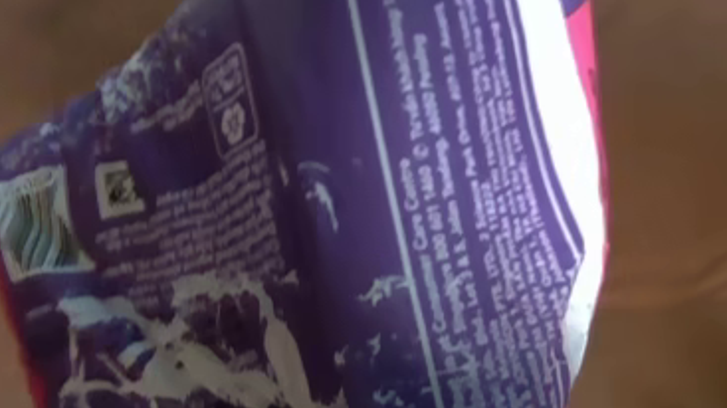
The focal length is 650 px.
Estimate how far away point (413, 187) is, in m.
0.063
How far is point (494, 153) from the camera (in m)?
0.064
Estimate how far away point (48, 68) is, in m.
0.402
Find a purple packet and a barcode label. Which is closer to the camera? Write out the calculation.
Purple packet: at (397, 234), depth ~ 6.2 cm
Barcode label: at (22, 206), depth ~ 12.8 cm
Depths: 6.2 < 12.8
Closer: purple packet
